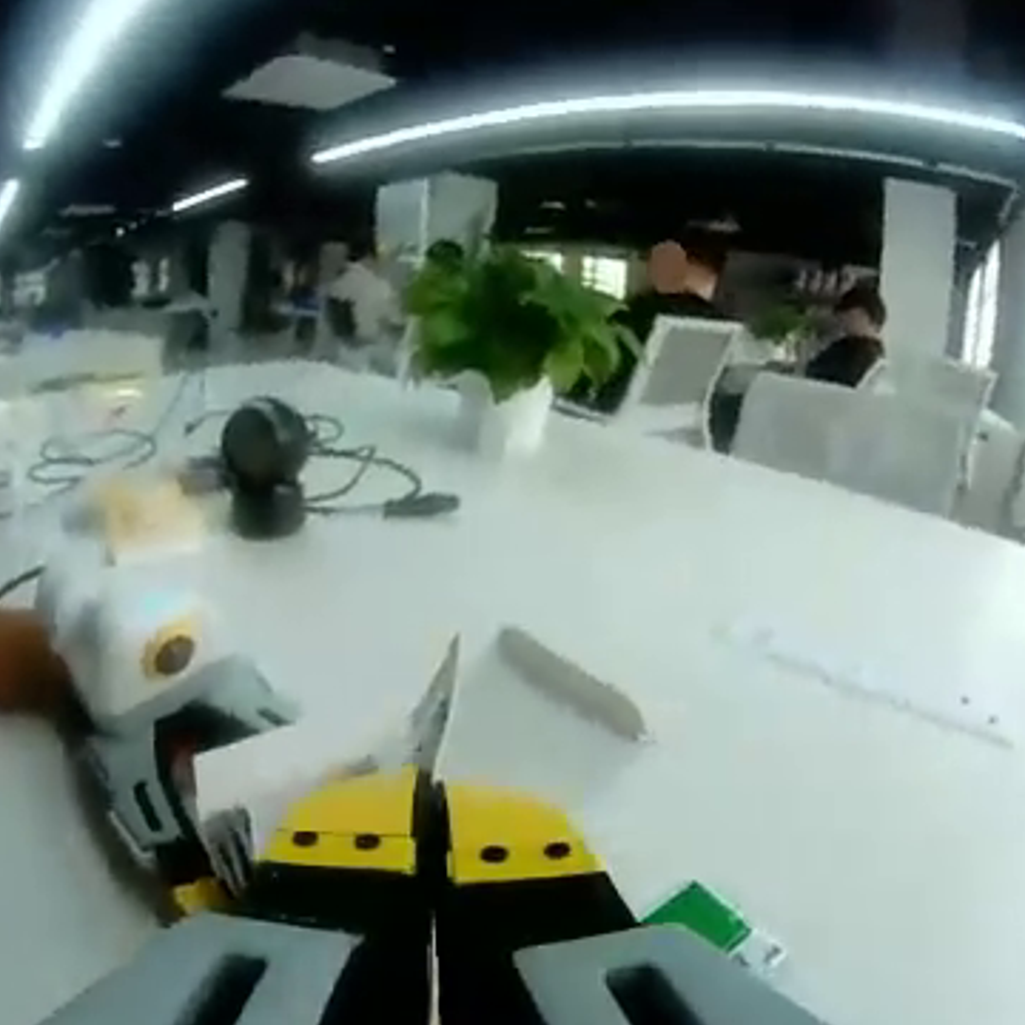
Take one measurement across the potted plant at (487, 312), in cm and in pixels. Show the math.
Physical size: about 26.0 cm
Edges: (439, 261), (559, 390)
Size in the image = sqrt((559 - 439)^2 + (390 - 261)^2) = 176 px
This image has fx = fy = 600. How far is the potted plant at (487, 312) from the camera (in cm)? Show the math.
Distance from the camera = focal length * physical size / size in the image = 600 * 26.0 / 176 = 88.6 cm
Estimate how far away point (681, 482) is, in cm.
86.1
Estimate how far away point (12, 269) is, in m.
3.694
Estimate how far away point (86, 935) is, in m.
0.176
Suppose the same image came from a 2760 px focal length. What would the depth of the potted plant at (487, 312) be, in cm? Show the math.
Distance from the camera = focal length * physical size / size in the image = 2760 * 26.0 / 176 = 407.7 cm
